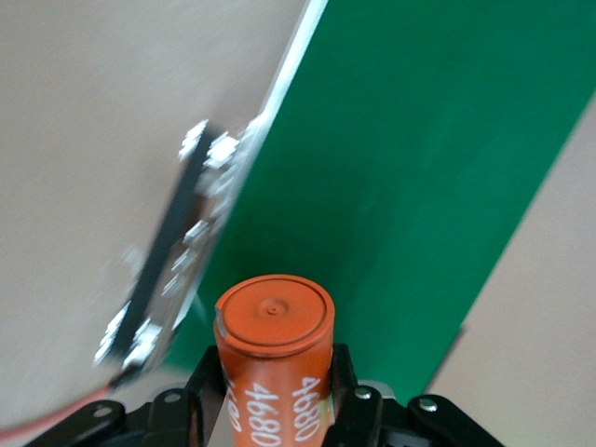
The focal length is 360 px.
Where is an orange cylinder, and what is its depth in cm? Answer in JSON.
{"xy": [274, 318], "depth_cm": 13.0}
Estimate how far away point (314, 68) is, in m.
0.15
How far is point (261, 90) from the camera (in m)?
0.22
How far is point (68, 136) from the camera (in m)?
0.20
